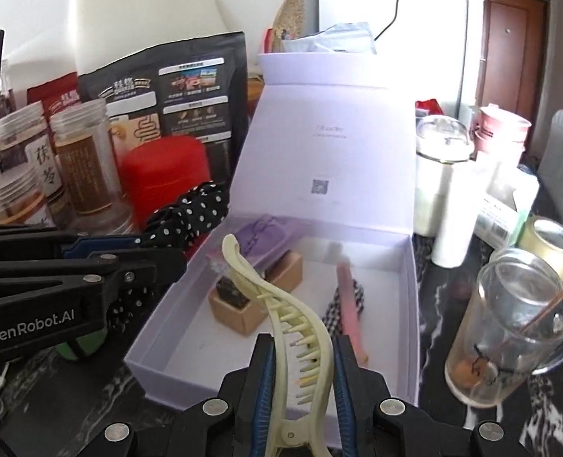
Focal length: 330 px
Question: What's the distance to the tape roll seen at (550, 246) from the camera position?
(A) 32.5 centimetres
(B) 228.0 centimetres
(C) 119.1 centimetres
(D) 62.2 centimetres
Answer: (A)

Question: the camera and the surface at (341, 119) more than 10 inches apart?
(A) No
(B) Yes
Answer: (B)

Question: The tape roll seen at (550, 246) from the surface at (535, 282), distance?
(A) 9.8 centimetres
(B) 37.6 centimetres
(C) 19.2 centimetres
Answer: (C)

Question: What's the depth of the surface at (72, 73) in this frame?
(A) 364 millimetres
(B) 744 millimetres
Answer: (A)

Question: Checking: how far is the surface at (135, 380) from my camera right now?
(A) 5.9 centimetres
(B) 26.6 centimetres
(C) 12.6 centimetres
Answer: (B)

